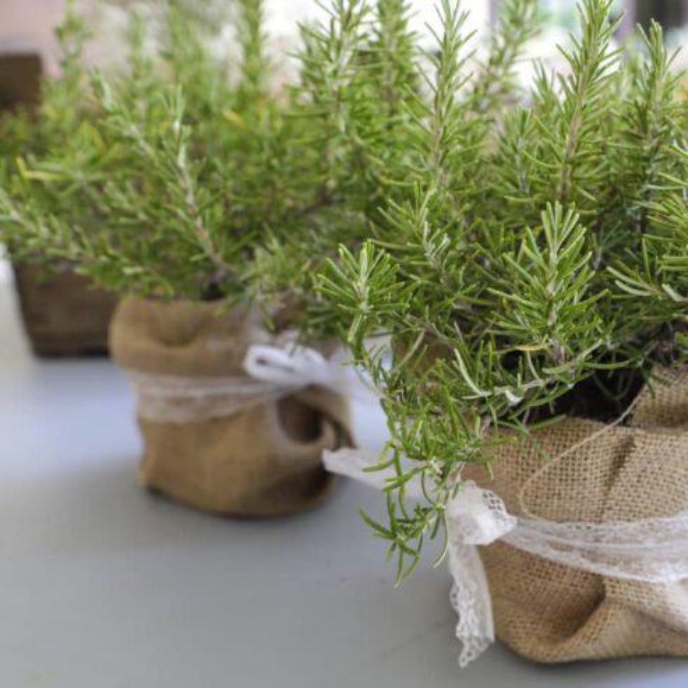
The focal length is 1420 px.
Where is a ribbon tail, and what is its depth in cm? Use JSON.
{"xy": [470, 602], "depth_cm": 64.9}
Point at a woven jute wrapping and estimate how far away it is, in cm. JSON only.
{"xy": [609, 493], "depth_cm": 62.3}
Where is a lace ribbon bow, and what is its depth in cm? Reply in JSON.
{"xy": [554, 544], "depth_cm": 64.1}
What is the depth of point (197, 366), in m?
0.781
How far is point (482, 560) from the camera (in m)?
0.671
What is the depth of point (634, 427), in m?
0.624
